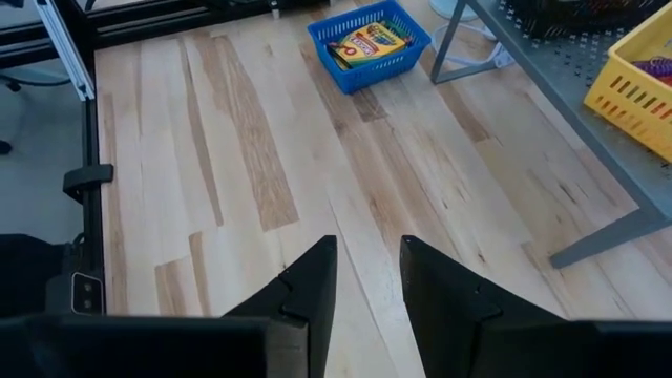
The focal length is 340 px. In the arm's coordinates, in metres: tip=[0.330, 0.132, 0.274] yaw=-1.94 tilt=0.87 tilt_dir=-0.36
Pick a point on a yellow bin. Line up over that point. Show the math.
Yellow bin: pixel (628, 96)
Where the gripper would land: (350, 342)
Error right in the picture ≈ 0.226 m
Error up in the picture ≈ 0.165 m
Picture right, in the arm's axes = (cos(yaw), sin(yaw)) = (cos(-1.94), sin(-1.94)) = (-0.361, -0.933)
Picture up, in the arm's axes = (-sin(yaw), cos(yaw)) = (0.933, -0.361)
Move = error right × picture right + error up × picture up = 0.226 × (-0.361, -0.933) + 0.165 × (0.933, -0.361) = (0.072, -0.270) m
New position = tip + move = (0.330, 0.132) + (0.072, -0.270) = (0.402, -0.138) m
Distance to move = √(0.072² + (-0.270)²) = 0.279 m
Lined up already (within 0.02 m)? 0.279 ≥ 0.02, so no
